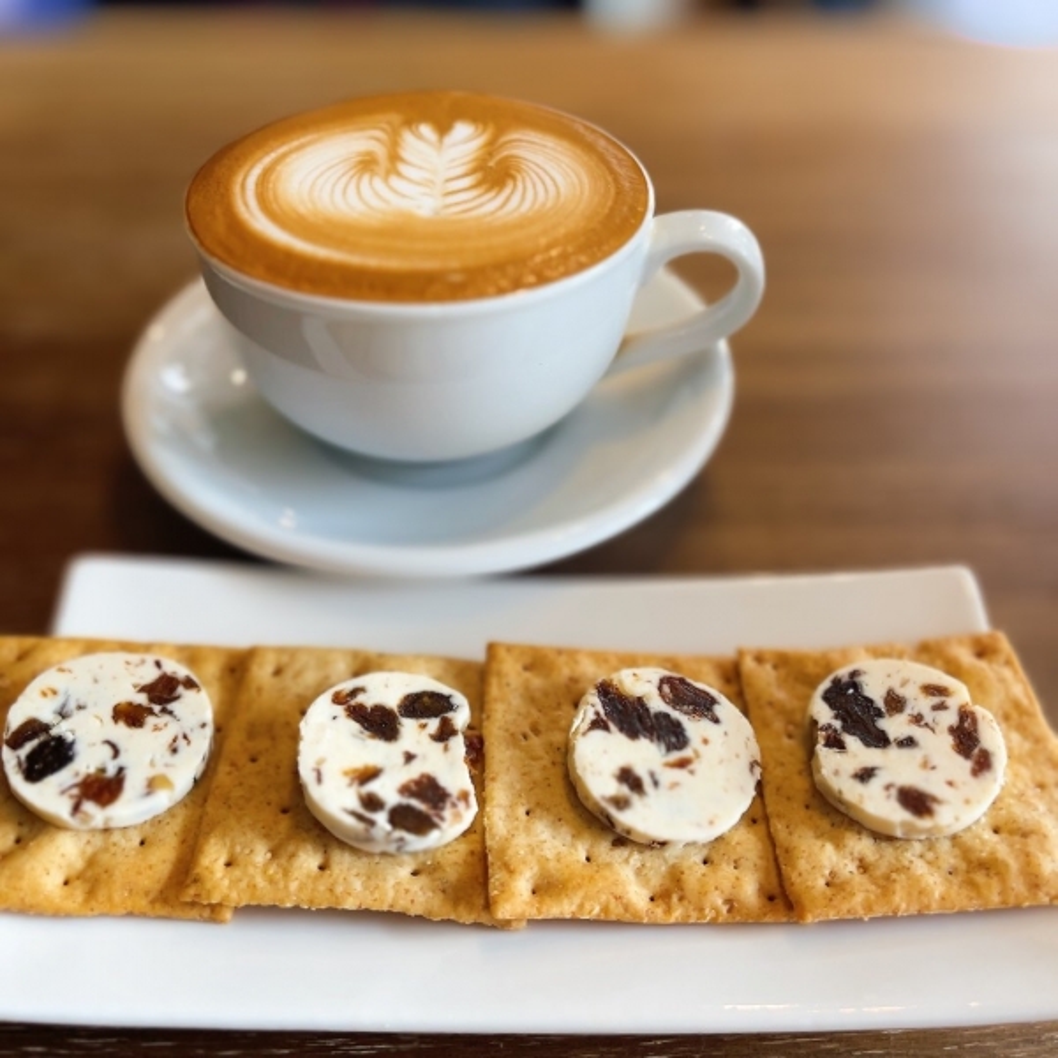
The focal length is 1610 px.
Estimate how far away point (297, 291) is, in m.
0.33
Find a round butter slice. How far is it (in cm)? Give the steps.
Position in the image: (905, 748)
Edges: (813, 695), (993, 799)
Apparent span = √((993 − 813)² + (799 − 695)²) = 208 px
Real span ≈ 4.1 cm
Depth = focal length × real span / apparent span = 1610 × 4.1 / 208 = 31.7 cm
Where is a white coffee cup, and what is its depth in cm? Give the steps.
Position in the image: (473, 344)
Edges: (256, 381), (759, 297)
Apparent span = √((759 − 256)² + (381 − 297)²) = 510 px
Real span ≈ 11.0 cm
Depth = focal length × real span / apparent span = 1610 × 11.0 / 510 = 34.7 cm
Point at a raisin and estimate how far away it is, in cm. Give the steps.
Position in the image: (640, 718)
Edges: (596, 692), (686, 746)
Apparent span = √((686 − 596)² + (746 − 692)²) = 105 px
Real span ≈ 2.1 cm
Depth = focal length × real span / apparent span = 1610 × 2.1 / 105 = 32.2 cm
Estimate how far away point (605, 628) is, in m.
0.36
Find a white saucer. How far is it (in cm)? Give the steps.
Position in the image: (413, 505)
Edges: (133, 452), (699, 462)
Apparent span = √((699 − 133)² + (462 − 452)²) = 566 px
Real span ≈ 13.7 cm
Depth = focal length × real span / apparent span = 1610 × 13.7 / 566 = 39.0 cm
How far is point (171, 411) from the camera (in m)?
0.40
